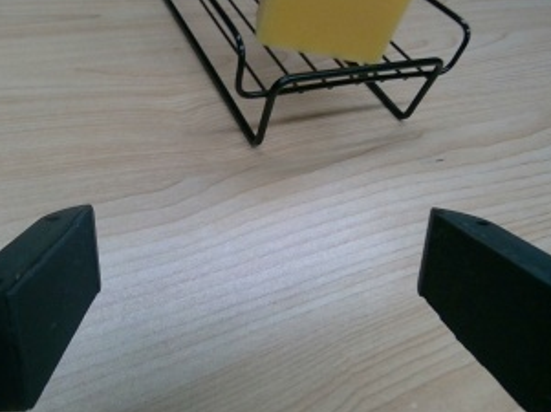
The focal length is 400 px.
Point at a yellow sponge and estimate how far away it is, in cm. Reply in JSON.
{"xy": [332, 19], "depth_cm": 19.7}
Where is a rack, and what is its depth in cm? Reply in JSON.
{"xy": [240, 4], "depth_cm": 31.1}
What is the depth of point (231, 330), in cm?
15.3
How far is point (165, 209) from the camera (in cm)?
18.2
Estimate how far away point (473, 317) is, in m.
0.078
